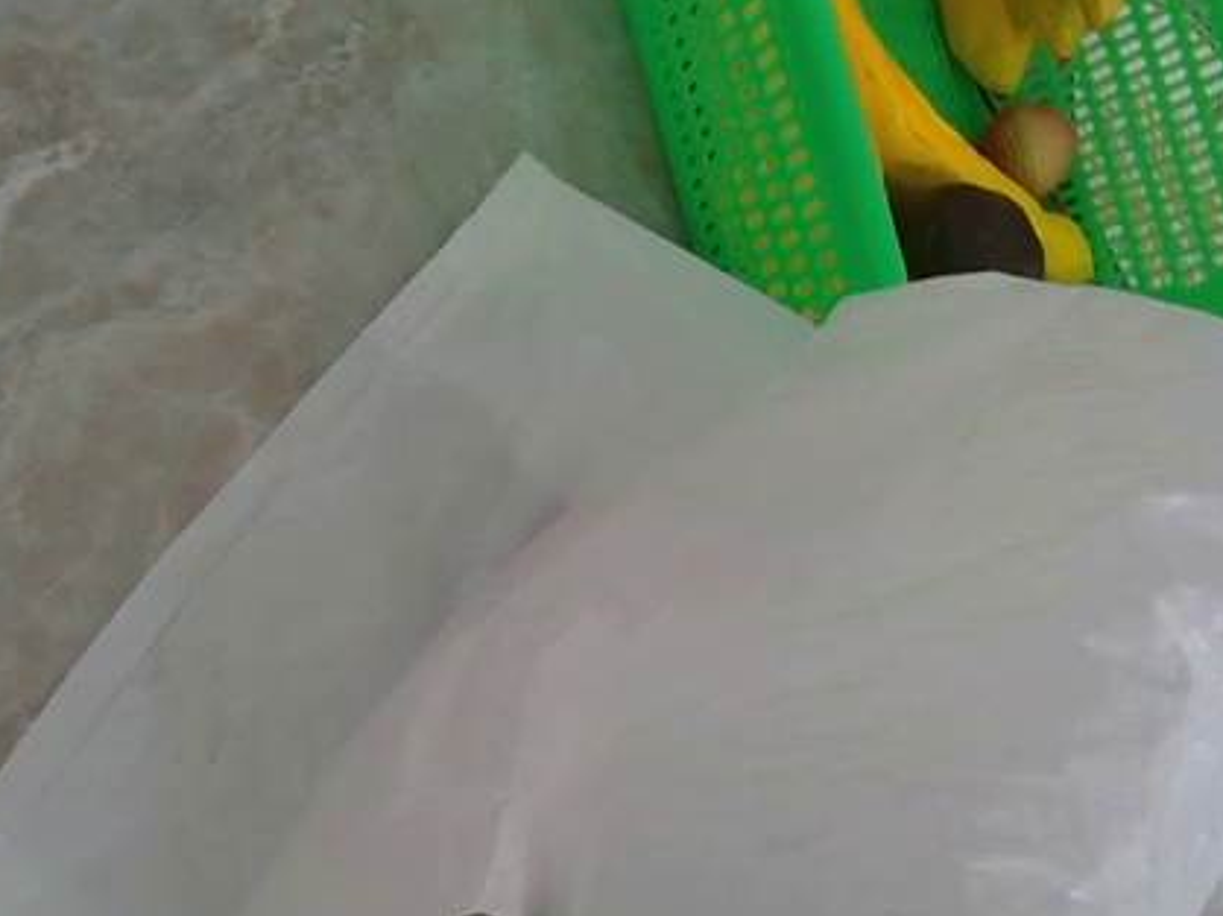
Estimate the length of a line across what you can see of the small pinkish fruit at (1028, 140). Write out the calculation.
Physical span ≈ 3.6 cm
Endpoints: (996, 115), (1068, 170)
Span in pixels = sqrt((1068 - 996)^2 + (170 - 115)^2) = 91 px
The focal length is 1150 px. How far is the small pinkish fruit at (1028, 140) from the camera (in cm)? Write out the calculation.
Depth = focal length * physical span / span in pixels = 1150 * 3.6 / 91 = 45.5 cm
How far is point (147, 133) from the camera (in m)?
0.291
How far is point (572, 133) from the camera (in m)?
0.365
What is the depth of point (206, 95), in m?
0.301
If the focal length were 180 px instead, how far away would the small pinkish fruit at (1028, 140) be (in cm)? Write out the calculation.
Depth = focal length * physical span / span in pixels = 180 * 3.6 / 91 = 7.1 cm
